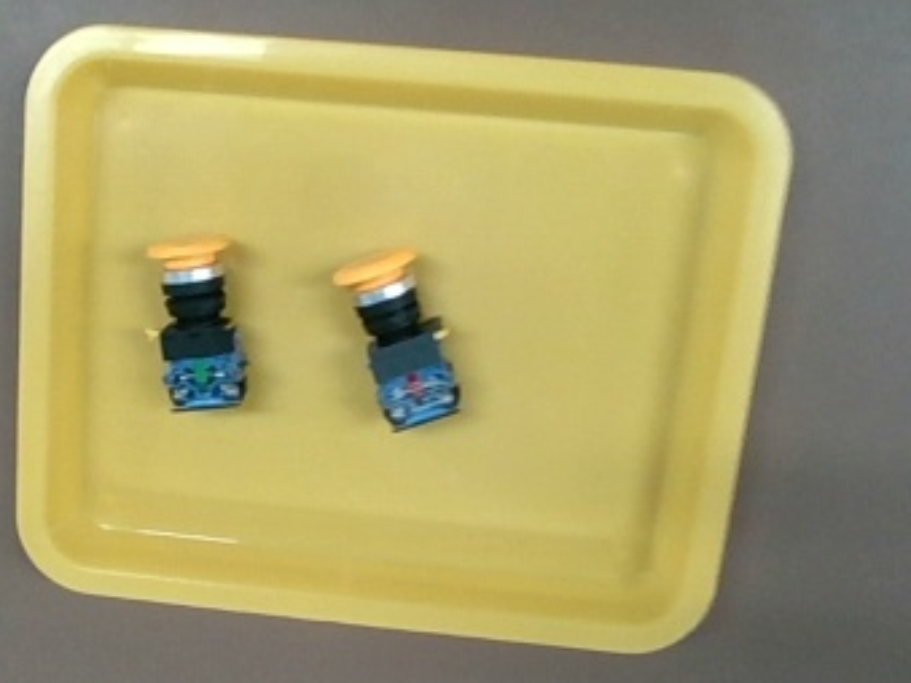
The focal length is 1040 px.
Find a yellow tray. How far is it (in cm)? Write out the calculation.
Pixel: (587, 205)
Opposite edges: (22, 302), (752, 371)
Apparent span = √((752 - 22)² + (371 - 302)²) = 733 px
Real span ≈ 33.8 cm
Distance from the camera = focal length · real span / apparent span = 1040 · 33.8 / 733 = 48.0 cm
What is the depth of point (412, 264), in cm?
49.3
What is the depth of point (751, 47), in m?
0.459
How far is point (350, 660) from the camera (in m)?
0.536
